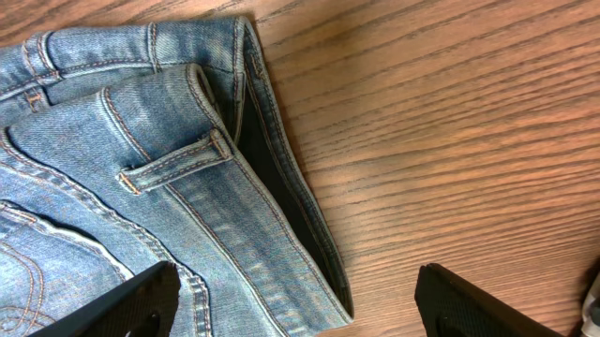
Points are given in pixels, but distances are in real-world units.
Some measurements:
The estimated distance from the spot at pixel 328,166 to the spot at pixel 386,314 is 14.2 cm.
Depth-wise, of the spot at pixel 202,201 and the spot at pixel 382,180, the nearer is the spot at pixel 202,201.
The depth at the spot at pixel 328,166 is 17.1 cm.
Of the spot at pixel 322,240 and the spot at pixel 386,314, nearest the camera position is the spot at pixel 322,240.
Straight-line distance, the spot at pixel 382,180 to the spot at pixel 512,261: 12.1 cm.
